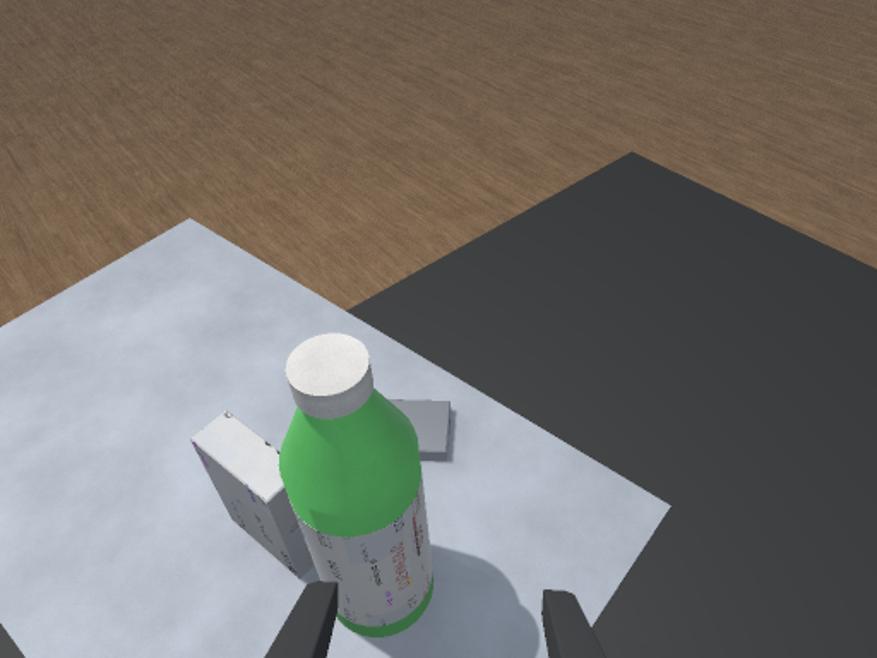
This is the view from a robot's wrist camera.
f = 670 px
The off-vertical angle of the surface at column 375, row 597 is 0°.
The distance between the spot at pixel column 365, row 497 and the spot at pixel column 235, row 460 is 10.2 centimetres.
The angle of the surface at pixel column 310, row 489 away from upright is 24°.
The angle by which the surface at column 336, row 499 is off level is 66°.
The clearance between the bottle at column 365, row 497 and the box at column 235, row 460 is 0.7 centimetres.
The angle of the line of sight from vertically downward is 45°.
